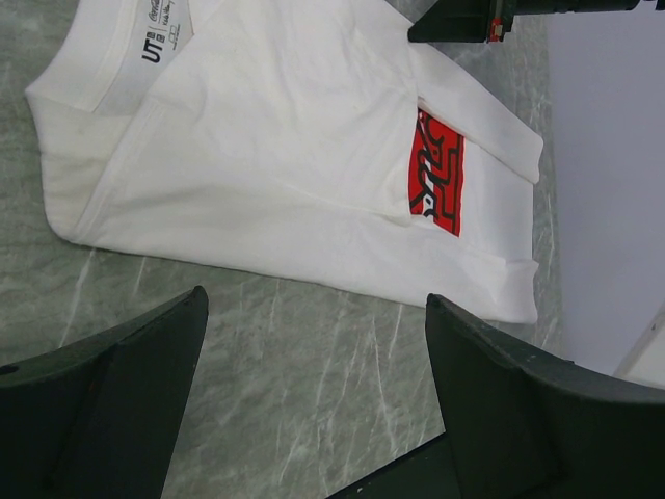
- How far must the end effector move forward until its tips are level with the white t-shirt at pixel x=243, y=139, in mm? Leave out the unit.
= 176
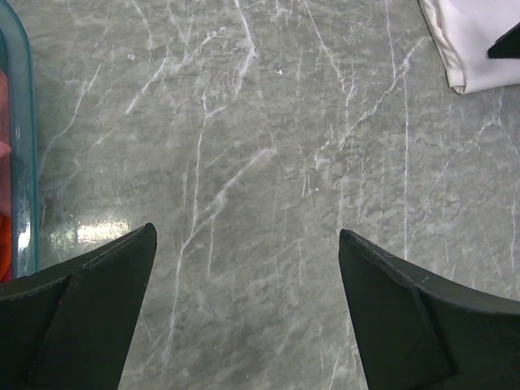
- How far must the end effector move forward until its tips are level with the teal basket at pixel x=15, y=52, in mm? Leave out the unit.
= 140
